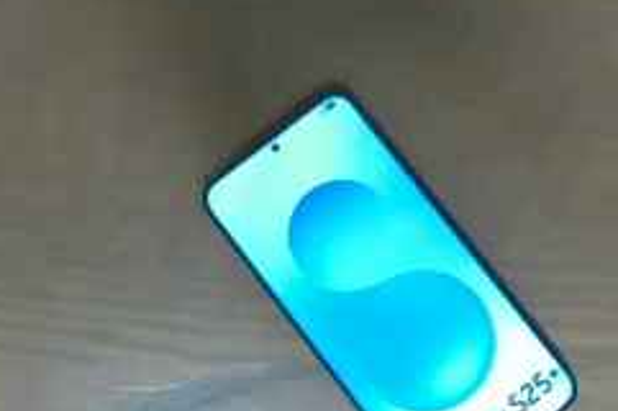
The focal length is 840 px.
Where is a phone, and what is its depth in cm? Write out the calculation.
Location: (444, 363)
Edge pixels: (317, 350), (463, 234)
Apparent size = sqrt((463 - 317)^2 + (350 - 234)^2) = 186 px
Real size: about 7.4 cm
Distance = focal length * real size / apparent size = 840 * 7.4 / 186 = 33.4 cm
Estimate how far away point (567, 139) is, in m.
0.35
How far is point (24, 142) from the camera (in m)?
0.34
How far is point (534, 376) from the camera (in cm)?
32.9
